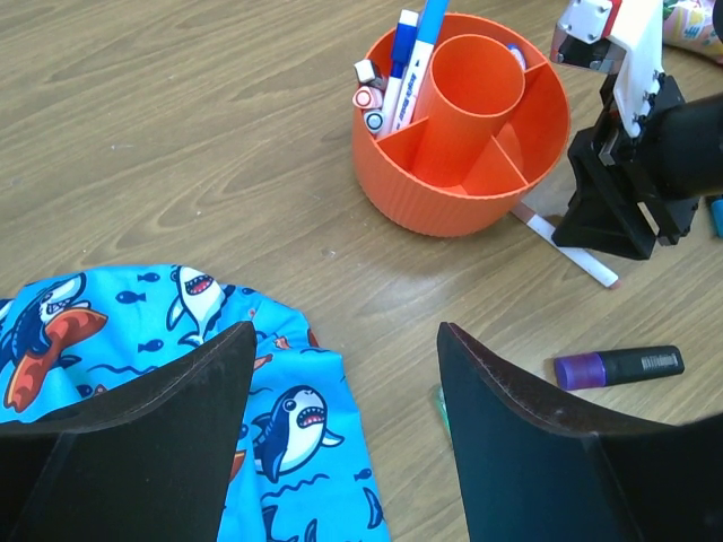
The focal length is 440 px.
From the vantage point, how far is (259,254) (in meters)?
0.354

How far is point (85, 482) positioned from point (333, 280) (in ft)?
0.968

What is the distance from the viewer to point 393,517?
311mm

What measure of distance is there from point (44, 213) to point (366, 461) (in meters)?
0.313

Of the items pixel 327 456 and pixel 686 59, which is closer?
pixel 327 456

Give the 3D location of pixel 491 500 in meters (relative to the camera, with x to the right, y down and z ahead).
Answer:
(0.026, 0.046, 0.089)

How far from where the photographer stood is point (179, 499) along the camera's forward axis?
0.089m

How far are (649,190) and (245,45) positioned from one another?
13.98 inches

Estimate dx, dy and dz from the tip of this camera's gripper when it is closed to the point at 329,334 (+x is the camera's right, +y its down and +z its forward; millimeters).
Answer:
(-21, 26, 193)

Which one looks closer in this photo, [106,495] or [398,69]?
[106,495]

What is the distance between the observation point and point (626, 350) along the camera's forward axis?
0.351 meters

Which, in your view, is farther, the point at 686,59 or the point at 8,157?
the point at 686,59

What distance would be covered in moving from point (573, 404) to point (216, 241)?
0.319 metres

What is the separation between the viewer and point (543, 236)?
1.250ft

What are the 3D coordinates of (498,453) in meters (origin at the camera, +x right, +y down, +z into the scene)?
(0.026, 0.034, 0.084)

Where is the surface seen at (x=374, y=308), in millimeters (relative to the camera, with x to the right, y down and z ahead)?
(8, 26, 351)

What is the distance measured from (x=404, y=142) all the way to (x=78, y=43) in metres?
0.318

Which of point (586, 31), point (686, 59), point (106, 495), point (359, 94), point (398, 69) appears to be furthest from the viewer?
point (686, 59)

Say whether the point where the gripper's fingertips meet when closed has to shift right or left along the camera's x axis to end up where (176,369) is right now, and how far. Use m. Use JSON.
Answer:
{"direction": "left", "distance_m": 0.036}

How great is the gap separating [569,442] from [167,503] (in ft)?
0.241

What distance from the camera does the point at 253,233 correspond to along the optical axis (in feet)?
1.174

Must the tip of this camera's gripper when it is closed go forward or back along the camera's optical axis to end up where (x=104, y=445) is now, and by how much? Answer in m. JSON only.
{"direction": "back", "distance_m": 0.085}

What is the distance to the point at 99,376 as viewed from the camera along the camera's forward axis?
272 millimetres

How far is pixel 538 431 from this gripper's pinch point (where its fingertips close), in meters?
0.090

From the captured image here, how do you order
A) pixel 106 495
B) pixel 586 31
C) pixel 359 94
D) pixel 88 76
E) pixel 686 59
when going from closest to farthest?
pixel 106 495, pixel 586 31, pixel 359 94, pixel 88 76, pixel 686 59

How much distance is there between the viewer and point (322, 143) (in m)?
0.387

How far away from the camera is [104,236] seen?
13.59 inches
